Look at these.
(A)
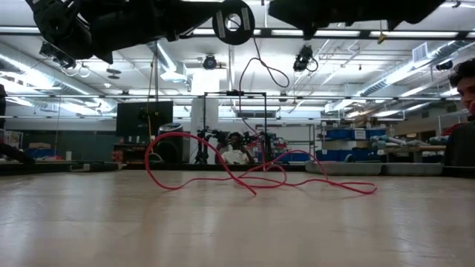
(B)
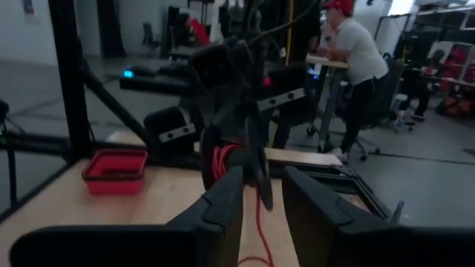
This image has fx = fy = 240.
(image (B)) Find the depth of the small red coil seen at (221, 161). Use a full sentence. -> The small red coil seen at (221, 161) appears at a camera distance of 0.19 metres.
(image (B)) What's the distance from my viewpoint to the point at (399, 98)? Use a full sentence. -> In camera coordinates, the point at (399, 98) has a depth of 2.75 metres.
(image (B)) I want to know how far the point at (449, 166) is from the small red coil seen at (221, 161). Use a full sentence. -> The point at (449, 166) and the small red coil seen at (221, 161) sit about 3.60 metres from each other.
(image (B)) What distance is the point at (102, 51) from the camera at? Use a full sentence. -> Along the camera's viewing axis, the point at (102, 51) is 5.11 metres out.
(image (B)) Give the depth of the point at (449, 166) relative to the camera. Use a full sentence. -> Seen from the camera, the point at (449, 166) lies at a depth of 2.79 metres.
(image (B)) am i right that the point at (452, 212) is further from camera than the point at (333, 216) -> yes
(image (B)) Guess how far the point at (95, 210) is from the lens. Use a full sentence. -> The camera depth at the point at (95, 210) is 0.46 metres.
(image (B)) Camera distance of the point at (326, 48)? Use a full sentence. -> The point at (326, 48) appears at a camera distance of 2.28 metres.
